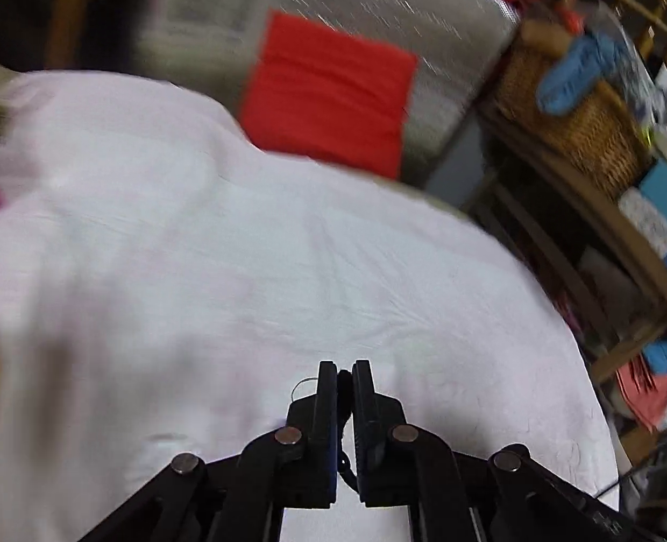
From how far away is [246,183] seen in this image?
18.19 inches

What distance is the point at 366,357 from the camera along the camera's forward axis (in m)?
0.305

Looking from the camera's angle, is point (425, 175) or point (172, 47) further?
point (425, 175)

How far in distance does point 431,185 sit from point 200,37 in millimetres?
893

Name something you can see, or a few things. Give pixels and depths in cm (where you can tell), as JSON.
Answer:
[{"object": "thin metal ring", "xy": [302, 387]}, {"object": "white bedspread", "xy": [231, 266], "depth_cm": 33.2}, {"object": "red cushion", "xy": [333, 88], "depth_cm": 68.1}, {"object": "black cord bracelet", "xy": [346, 464]}]

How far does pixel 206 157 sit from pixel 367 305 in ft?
0.979

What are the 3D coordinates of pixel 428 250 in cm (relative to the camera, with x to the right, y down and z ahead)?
(15.2, -3.4, 51.5)

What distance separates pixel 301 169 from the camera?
55.7 cm

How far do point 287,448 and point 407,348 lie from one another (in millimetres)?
279

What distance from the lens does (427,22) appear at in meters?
0.681

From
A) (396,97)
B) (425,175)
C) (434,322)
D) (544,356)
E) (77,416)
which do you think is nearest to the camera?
(77,416)

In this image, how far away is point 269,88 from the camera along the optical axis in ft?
2.107

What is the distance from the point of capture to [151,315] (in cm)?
25.6

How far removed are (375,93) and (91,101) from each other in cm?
61.8

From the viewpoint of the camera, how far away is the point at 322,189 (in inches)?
20.85

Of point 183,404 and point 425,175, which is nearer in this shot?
point 183,404

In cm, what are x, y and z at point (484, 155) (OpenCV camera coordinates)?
(52.8, -41.1, 103.1)

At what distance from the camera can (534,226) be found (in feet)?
2.912
